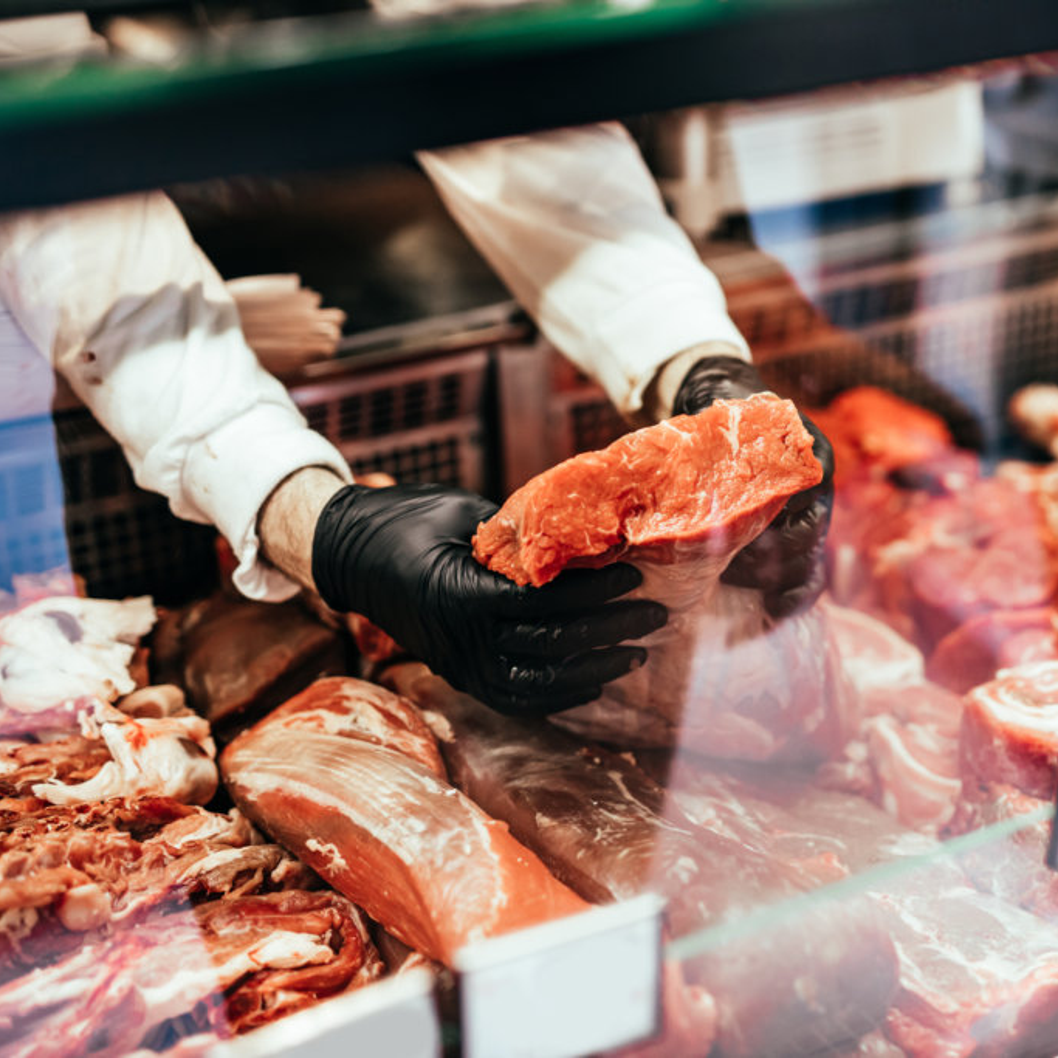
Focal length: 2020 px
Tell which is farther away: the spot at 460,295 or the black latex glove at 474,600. spot at 460,295
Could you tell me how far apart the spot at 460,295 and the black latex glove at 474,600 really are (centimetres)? 38.9
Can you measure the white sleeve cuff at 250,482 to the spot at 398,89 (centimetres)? 38.9
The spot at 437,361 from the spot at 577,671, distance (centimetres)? 32.8
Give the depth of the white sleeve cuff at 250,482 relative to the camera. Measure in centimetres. 109.4
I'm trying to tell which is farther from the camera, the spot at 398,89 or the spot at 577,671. spot at 577,671
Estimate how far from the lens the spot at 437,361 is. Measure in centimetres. 129.4
